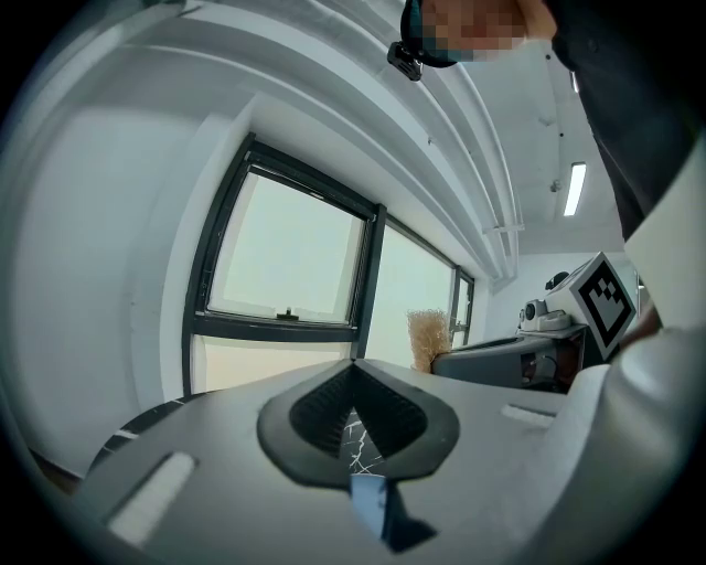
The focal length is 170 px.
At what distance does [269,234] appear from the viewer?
78.5 cm

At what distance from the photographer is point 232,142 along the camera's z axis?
1.460 ft

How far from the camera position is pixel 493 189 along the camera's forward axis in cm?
94.7

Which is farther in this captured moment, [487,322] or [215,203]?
[487,322]

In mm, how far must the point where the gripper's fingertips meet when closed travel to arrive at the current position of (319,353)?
936

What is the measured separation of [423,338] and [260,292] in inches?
32.33

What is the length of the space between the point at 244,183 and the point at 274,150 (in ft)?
0.79

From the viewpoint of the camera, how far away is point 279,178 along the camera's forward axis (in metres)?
0.73

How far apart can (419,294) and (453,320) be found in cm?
106.8

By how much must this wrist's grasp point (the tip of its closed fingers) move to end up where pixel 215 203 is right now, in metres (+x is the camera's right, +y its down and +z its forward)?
(-0.574, -0.368, 0.430)

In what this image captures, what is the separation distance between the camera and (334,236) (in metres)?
1.01

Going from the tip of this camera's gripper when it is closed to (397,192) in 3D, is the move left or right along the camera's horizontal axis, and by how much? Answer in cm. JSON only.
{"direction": "right", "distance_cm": 27.6}

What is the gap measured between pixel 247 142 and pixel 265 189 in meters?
0.25

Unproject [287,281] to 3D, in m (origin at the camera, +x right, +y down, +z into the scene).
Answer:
(-0.348, 0.014, 0.856)

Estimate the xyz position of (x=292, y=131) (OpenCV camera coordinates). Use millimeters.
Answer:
(-275, -682, 595)

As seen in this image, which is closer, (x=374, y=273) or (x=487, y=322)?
(x=374, y=273)

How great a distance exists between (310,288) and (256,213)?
0.50 meters

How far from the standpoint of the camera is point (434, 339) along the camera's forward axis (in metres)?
0.14

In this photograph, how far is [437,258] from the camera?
6.071 ft

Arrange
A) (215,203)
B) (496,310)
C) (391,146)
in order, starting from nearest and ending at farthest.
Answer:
(215,203)
(391,146)
(496,310)

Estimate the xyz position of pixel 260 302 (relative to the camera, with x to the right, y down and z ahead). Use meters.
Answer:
(-0.462, 0.120, 0.775)

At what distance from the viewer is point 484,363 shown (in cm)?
9.9

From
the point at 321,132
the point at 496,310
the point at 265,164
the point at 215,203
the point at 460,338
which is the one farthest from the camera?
the point at 496,310

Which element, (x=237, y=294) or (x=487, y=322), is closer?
(x=237, y=294)

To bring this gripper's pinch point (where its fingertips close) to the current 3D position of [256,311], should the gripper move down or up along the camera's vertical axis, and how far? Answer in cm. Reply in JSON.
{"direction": "down", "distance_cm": 11.0}

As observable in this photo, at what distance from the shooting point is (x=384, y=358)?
1.26 meters

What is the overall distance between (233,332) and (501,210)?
2096 mm
